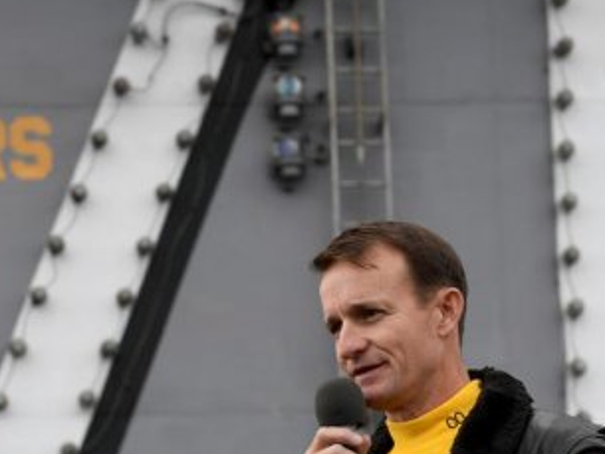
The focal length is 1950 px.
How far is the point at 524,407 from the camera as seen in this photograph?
308cm

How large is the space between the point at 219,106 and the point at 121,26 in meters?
0.53

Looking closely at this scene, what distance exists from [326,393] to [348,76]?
5.09 m

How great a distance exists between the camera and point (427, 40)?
27.6ft

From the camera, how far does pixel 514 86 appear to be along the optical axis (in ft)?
27.5

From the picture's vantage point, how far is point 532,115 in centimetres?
835

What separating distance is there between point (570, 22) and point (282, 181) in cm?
143

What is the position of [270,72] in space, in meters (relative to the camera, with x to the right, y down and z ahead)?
(-0.13, -0.65, 8.25)

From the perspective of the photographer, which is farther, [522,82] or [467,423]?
[522,82]

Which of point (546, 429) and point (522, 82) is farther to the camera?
point (522, 82)

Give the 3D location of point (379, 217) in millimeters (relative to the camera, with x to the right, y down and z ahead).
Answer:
(317, -40, 8049)

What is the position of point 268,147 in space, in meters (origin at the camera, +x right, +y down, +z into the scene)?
(-0.14, -0.33, 8.17)

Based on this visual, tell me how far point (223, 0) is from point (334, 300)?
5263 mm

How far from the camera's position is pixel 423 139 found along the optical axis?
27.2 ft

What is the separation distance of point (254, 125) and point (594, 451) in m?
5.28

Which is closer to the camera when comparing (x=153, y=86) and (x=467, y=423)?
(x=467, y=423)

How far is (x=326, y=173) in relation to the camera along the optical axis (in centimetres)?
815

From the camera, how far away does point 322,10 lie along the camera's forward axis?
329 inches

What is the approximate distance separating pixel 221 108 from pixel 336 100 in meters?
0.48

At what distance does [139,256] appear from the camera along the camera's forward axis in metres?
7.99

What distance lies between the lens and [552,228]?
27.0 ft
